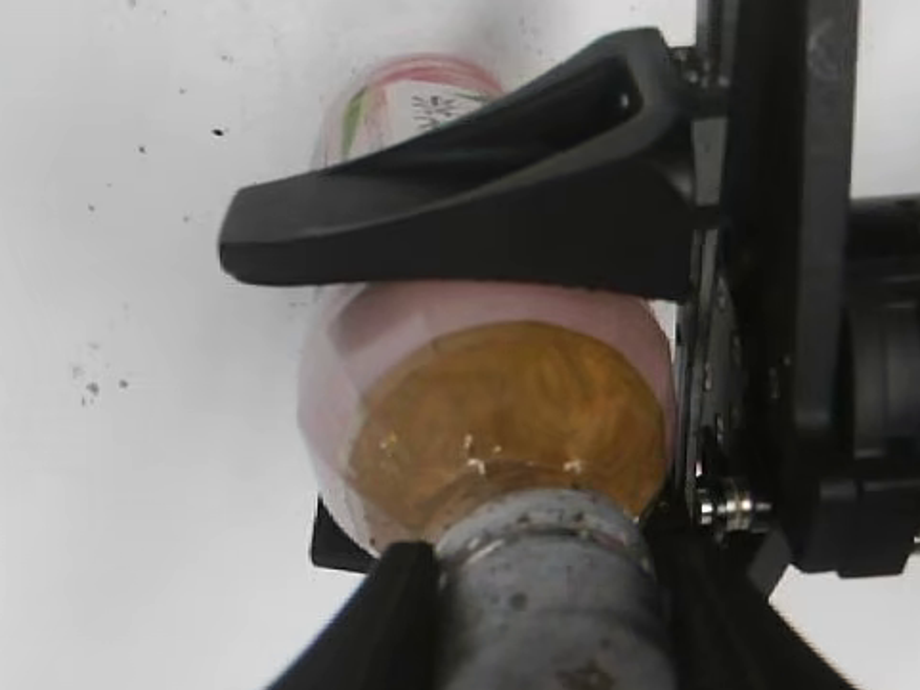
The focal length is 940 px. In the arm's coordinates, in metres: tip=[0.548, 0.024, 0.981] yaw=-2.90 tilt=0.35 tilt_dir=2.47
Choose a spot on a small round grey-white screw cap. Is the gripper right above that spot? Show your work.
Small round grey-white screw cap: at (547, 660)
Where the gripper would land: (558, 621)
Gap right in the picture ≈ -0.004 m
Gap up in the picture ≈ 0.012 m (measured parallel to the ground, though from here the point appears below the landing spot)
Picture right, in the arm's axes = (cos(yaw), sin(yaw)) = (cos(-2.90), sin(-2.90)) = (-0.971, -0.239)
Picture up, in the arm's axes = (-sin(yaw), cos(yaw)) = (0.239, -0.971)
Move = gap right × picture right + gap up × picture up = -0.004 × (-0.971, -0.239) + 0.012 × (0.239, -0.971) = (0.007, -0.011) m
Target = tip + move = (0.548, 0.024) + (0.007, -0.011) = (0.555, 0.013) m
Length of the move = √(0.007² + (-0.011)²) = 0.013 m
Lined up (within 0.02 m)? 0.013 < 0.02, so yes
